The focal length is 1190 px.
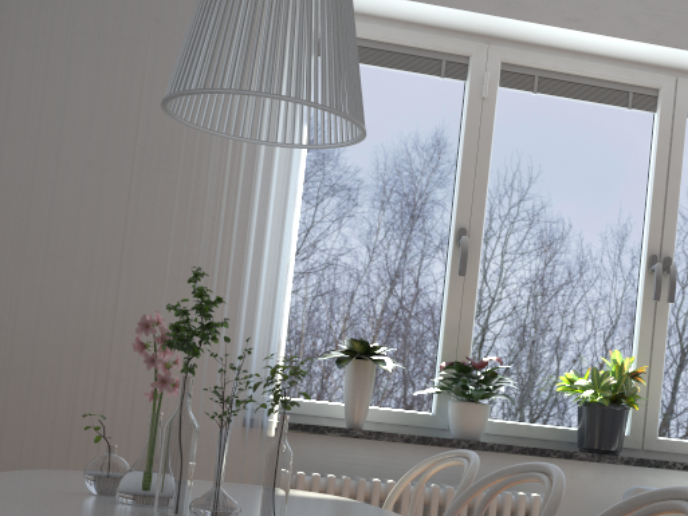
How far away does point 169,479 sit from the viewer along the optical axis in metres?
1.95

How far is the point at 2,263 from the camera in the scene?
391 cm

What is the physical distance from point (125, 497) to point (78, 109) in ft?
6.97

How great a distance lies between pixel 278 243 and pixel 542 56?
1.30 metres

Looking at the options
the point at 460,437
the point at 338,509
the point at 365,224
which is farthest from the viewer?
the point at 365,224

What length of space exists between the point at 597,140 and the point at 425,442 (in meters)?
1.39

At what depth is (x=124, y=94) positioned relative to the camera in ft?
13.2

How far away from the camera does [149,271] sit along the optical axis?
395cm

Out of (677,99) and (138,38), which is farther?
(677,99)

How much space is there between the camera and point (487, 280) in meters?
4.44

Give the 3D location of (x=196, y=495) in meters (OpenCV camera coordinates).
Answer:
(-0.31, 0.50, 2.48)

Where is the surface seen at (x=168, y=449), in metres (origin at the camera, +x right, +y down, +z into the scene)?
(-0.29, 0.32, 1.96)

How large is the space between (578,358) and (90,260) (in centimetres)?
181

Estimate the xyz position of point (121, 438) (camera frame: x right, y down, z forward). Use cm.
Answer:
(-72, 59, 389)

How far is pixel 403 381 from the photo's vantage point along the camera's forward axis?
435 centimetres

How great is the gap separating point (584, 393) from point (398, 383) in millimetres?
679

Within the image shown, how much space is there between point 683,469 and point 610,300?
714mm

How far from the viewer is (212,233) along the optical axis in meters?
3.98

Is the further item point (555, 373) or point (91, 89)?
point (555, 373)

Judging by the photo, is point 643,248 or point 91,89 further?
point 643,248

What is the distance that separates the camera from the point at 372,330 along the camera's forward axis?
4358 mm

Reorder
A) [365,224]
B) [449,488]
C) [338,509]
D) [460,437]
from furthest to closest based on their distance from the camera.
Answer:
[365,224]
[460,437]
[449,488]
[338,509]

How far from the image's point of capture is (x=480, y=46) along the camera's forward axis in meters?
4.50
